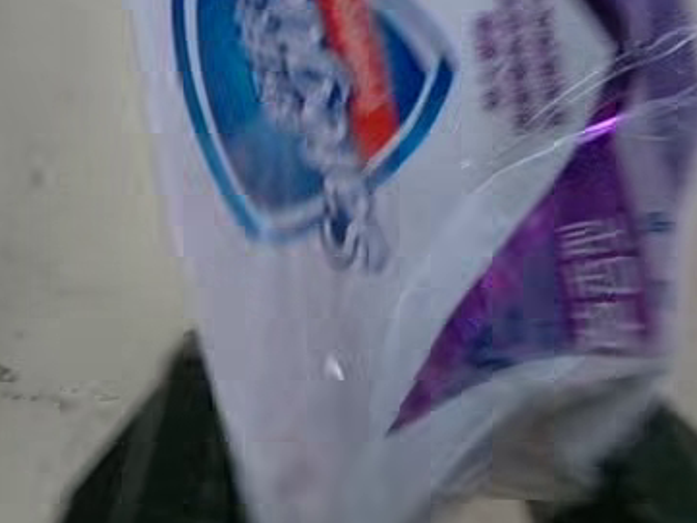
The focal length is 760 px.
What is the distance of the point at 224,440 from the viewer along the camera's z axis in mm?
77

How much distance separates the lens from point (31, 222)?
0.099 meters

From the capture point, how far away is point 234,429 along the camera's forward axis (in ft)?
0.247

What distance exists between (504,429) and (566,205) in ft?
0.079

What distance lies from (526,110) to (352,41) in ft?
0.068

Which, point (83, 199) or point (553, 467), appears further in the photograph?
point (83, 199)

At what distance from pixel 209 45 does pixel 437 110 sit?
0.028m

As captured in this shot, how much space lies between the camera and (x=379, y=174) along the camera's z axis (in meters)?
0.082

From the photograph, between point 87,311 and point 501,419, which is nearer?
point 501,419

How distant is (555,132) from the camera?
0.082m

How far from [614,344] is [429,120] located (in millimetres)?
30

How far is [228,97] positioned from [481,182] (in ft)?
0.100

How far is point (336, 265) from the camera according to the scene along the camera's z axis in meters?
0.079

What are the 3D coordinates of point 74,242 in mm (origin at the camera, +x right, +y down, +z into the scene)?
(-37, -3, 101)

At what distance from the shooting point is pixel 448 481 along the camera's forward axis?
0.071 metres

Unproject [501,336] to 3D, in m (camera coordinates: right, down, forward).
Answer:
(0.015, 0.007, 0.074)

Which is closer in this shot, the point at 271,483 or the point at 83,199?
the point at 271,483

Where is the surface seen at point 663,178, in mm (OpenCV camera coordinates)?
(34, -9, 83)

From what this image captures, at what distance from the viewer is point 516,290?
76 millimetres

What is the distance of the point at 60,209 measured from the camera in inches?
3.95
